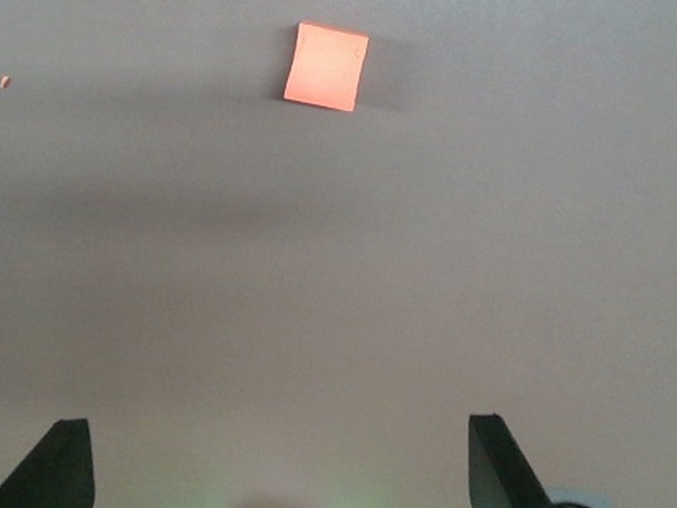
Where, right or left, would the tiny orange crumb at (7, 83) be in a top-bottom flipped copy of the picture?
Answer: Left
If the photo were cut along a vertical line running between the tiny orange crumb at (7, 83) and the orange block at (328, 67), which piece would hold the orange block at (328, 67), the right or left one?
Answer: Right
